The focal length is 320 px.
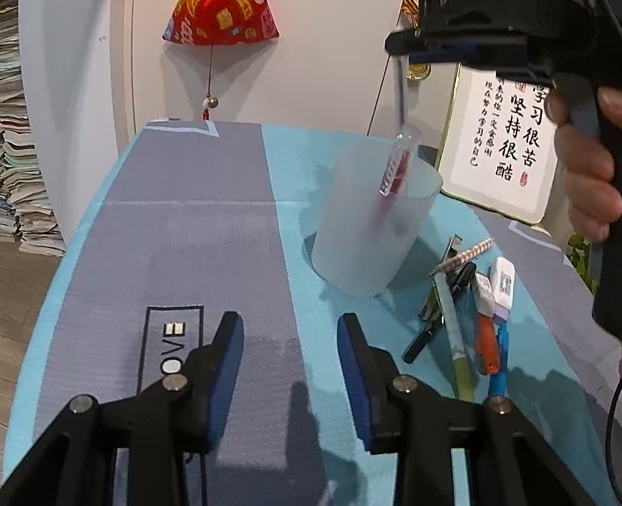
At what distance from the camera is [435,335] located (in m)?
0.227

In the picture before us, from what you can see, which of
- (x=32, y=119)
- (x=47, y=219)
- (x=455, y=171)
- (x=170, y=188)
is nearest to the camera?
(x=170, y=188)

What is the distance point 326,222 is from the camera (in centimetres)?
22.1

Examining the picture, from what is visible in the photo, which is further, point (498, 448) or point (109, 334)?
point (109, 334)

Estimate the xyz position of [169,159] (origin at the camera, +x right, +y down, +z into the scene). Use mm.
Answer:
(-158, -105, 326)

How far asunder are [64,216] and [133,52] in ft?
1.484

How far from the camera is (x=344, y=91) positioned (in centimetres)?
60.5

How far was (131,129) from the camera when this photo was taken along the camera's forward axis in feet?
1.925

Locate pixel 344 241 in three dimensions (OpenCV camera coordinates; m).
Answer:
(0.022, -0.008, 0.214)

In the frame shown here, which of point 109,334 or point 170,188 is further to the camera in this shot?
point 170,188

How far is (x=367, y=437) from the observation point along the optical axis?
68mm

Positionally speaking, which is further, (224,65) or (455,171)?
(224,65)

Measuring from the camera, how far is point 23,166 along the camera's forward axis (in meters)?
0.589

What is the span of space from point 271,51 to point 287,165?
1.088ft

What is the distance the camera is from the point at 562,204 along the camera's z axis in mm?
728

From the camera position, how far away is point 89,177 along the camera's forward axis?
583 mm

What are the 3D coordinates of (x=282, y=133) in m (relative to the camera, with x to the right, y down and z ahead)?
(-0.038, -0.165, 0.423)

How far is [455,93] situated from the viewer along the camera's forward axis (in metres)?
0.345

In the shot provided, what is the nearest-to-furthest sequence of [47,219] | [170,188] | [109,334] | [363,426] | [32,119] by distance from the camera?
[363,426] < [109,334] < [170,188] < [32,119] < [47,219]

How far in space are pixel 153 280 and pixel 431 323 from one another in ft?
0.679

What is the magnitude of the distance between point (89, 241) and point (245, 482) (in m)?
0.214

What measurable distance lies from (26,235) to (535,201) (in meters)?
1.288

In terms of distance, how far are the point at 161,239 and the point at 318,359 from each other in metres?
0.154
